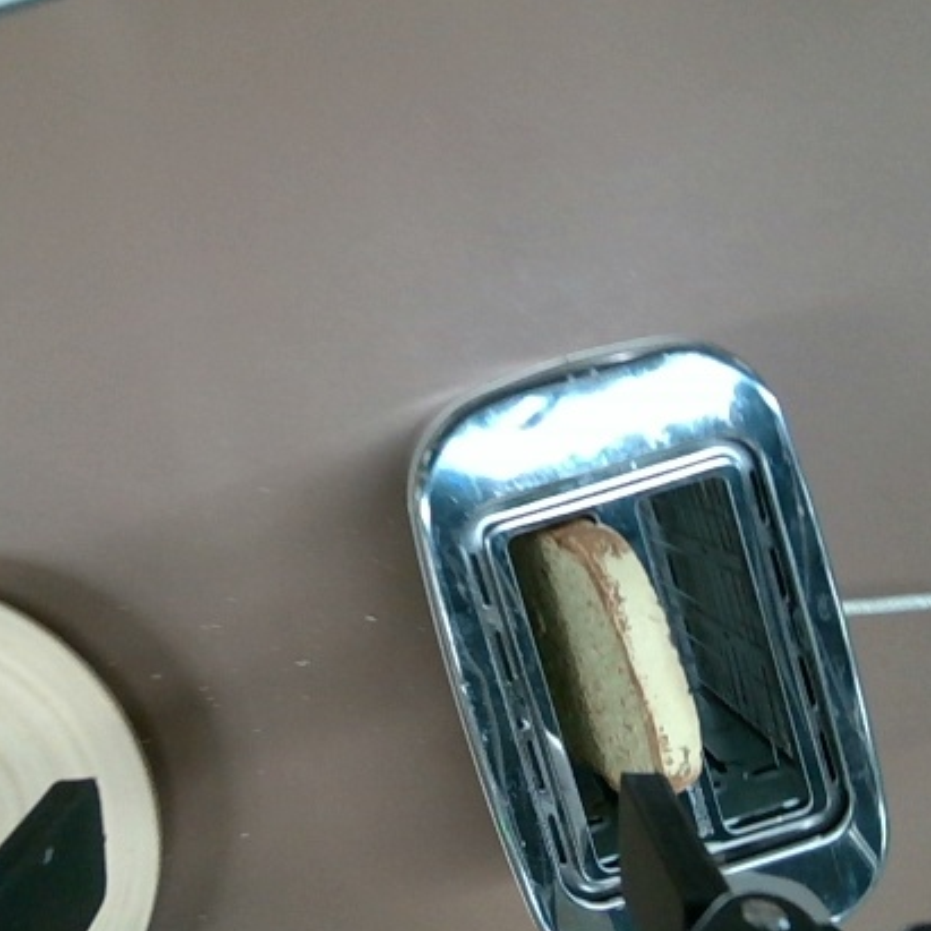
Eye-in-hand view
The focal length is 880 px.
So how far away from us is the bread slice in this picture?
about 12.7 inches
